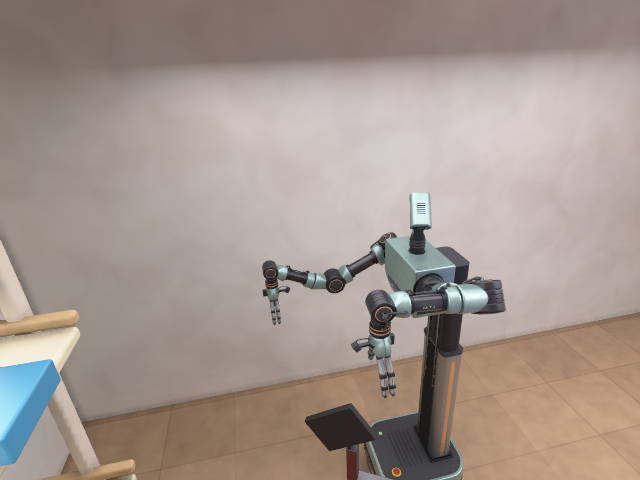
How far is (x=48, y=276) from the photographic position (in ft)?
7.206

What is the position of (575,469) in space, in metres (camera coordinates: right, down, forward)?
(1.473, 1.323, 2.184)

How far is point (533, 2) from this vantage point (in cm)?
215.5

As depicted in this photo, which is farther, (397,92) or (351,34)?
(397,92)

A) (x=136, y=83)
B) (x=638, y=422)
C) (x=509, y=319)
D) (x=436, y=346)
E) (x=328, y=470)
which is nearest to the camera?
(x=436, y=346)

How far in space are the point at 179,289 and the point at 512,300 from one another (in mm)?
2539

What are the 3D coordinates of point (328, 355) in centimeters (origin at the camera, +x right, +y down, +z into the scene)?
(6.5, 87.9, 288.3)

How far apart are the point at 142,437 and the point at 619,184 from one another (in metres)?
3.827

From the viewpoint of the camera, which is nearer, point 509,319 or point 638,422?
point 638,422

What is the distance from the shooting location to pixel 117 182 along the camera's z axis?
207.1 centimetres

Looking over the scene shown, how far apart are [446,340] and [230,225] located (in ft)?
4.515

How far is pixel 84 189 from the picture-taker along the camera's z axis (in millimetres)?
2050

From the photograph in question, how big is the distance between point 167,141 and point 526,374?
2946 mm

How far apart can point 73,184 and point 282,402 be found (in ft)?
6.339

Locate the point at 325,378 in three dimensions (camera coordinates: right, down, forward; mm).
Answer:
(42, 1065, 2911)

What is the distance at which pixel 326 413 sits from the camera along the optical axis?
101.5 centimetres

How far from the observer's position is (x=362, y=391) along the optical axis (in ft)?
9.116

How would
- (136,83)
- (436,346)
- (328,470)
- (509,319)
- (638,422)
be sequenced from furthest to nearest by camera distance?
(509,319) → (638,422) → (328,470) → (136,83) → (436,346)

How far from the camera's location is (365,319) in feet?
9.248

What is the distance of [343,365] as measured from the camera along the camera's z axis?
2.956 metres

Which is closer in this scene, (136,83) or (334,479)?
(136,83)

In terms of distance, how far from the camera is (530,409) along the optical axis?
256.8 cm

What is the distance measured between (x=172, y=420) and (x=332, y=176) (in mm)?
1999
